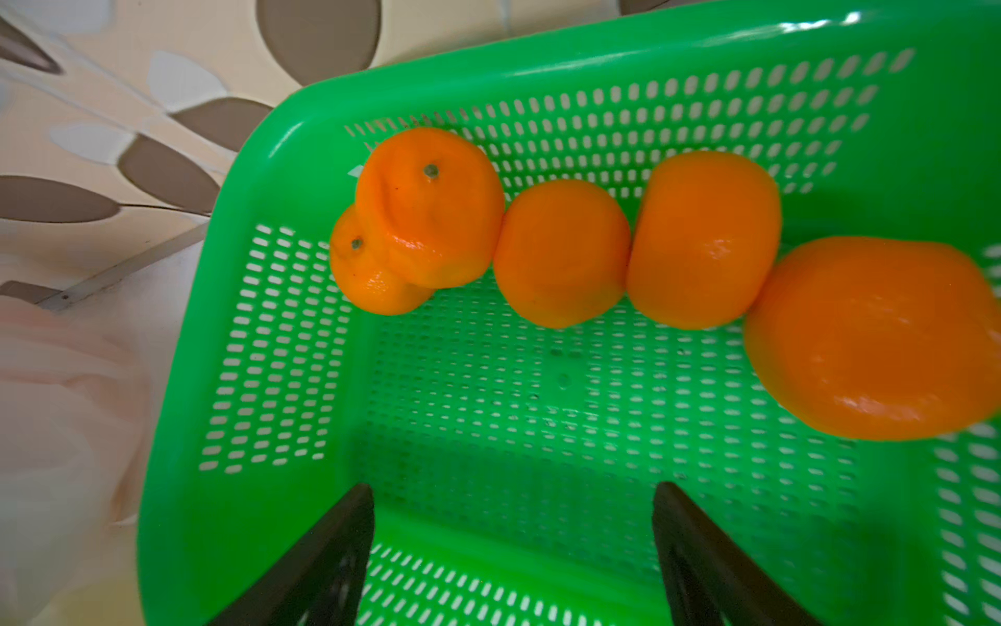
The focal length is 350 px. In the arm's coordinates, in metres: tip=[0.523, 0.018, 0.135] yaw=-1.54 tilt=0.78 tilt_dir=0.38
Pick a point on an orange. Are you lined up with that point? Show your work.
Orange: pixel (874, 322)
Going straight down, the gripper lands at: (575, 454)
Gap right in the image ~ 0.117 m
Gap up in the image ~ 0.052 m
Image right, in the arm's axes = (cos(yaw), sin(yaw)) = (cos(-1.54), sin(-1.54)) = (0.031, -1.000)
Image up, in the arm's axes = (-sin(yaw), cos(yaw)) = (1.000, 0.031)
Move = gap right * image right + gap up * image up = 0.117 * (0.031, -1.000) + 0.052 * (1.000, 0.031) = (0.056, -0.115) m
Goal = tip + move = (0.523, 0.018) + (0.056, -0.115) = (0.579, -0.097) m
Length of the move = sqrt(0.056**2 + (-0.115)**2) = 0.128 m
Lined up (within 0.02 m)? 0.128 >= 0.02, so no
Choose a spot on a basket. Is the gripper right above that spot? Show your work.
Basket: pixel (512, 431)
Going straight down, the gripper lands at: (575, 454)
Gap right in the image ~ -0.038 m
Gap up in the image ~ 0.011 m
Image right, in the arm's axes = (cos(yaw), sin(yaw)) = (cos(-1.54), sin(-1.54)) = (0.031, -1.000)
Image up, in the arm's axes = (-sin(yaw), cos(yaw)) = (1.000, 0.031)
Move = gap right * image right + gap up * image up = -0.038 * (0.031, -1.000) + 0.011 * (1.000, 0.031) = (0.010, 0.038) m
Goal = tip + move = (0.523, 0.018) + (0.010, 0.038) = (0.533, 0.056) m
Length of the move = sqrt(0.010**2 + 0.038**2) = 0.039 m
Lined up (within 0.02 m)? 0.039 >= 0.02, so no
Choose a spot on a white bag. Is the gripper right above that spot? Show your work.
White bag: pixel (95, 413)
Going straight down, the gripper lands at: (575, 454)
Gap right in the image ~ -0.404 m
Gap up in the image ~ 0.016 m
Image right, in the arm's axes = (cos(yaw), sin(yaw)) = (cos(-1.54), sin(-1.54)) = (0.031, -1.000)
Image up, in the arm's axes = (-sin(yaw), cos(yaw)) = (1.000, 0.031)
Move = gap right * image right + gap up * image up = -0.404 * (0.031, -1.000) + 0.016 * (1.000, 0.031) = (0.003, 0.404) m
Goal = tip + move = (0.523, 0.018) + (0.003, 0.404) = (0.526, 0.422) m
Length of the move = sqrt(0.003**2 + 0.404**2) = 0.404 m
Lined up (within 0.02 m)? 0.404 >= 0.02, so no
